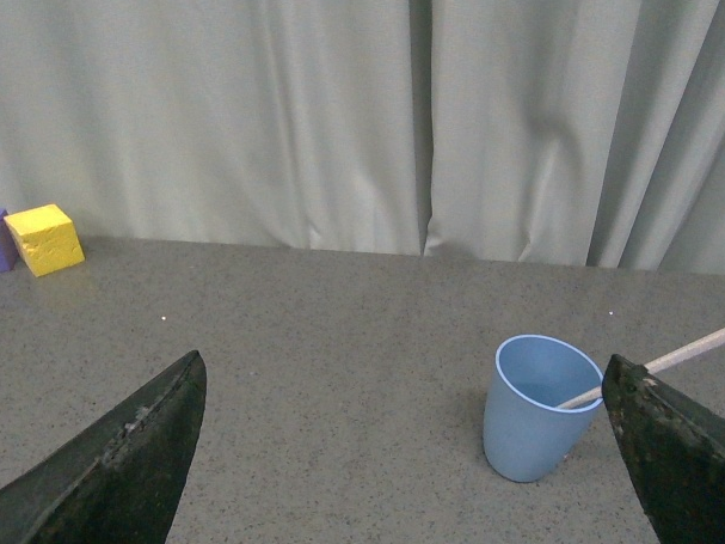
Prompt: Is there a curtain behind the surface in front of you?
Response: Yes, there is.

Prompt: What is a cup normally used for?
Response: Holding drinks.

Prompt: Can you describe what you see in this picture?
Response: A blue cup with a pale stick in it stands on a speckled grey surface between two dark gripper fingers, with a yellow block and part of a purple object at the far left and a light grey curtain behind.

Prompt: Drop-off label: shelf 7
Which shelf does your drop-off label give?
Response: Shelf 7.

Prompt: Distance from camera: which is greater, pixel (305, 84) or pixel (167, 228)? Answer in a sentence.
Response: Ranking pixel (305, 84) and pixel (167, 228) by depth, the farther comes out as pixel (167, 228).

Prompt: depth check: pixel (699, 496) vs pixel (258, 117), which is farther
Answer in a sentence.
Response: From the camera's viewpoint, the farther of pixel (699, 496) and pixel (258, 117) is pixel (258, 117).

Prompt: In this picture, how far from the camera is the yellow block at (43, 239)? Answer in a sentence.
Response: From where the picture was taken, the yellow block at (43, 239) is about 57.3 centimeters away.

